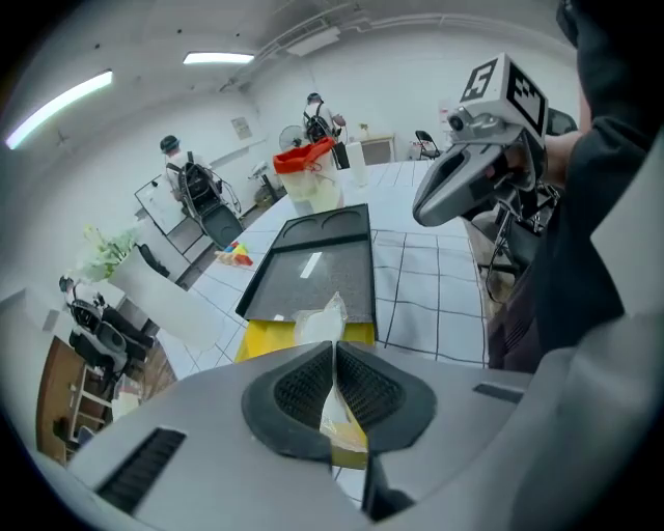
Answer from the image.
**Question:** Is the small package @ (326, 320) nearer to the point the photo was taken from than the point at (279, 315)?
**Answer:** yep

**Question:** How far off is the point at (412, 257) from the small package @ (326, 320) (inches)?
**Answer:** 9.4 in

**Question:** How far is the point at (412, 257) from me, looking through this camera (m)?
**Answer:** 0.290 m

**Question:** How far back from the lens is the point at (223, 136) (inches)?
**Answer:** 96.9 in

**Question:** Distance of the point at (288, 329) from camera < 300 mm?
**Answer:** yep

